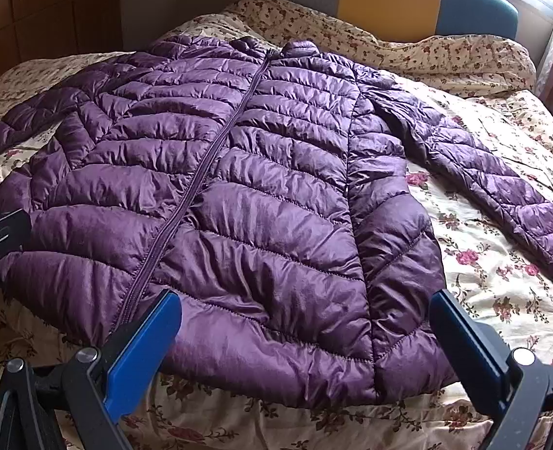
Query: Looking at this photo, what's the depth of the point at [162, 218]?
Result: 23.5 cm
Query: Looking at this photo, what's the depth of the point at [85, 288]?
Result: 17.0 cm
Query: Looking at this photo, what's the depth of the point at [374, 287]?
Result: 20.7 cm
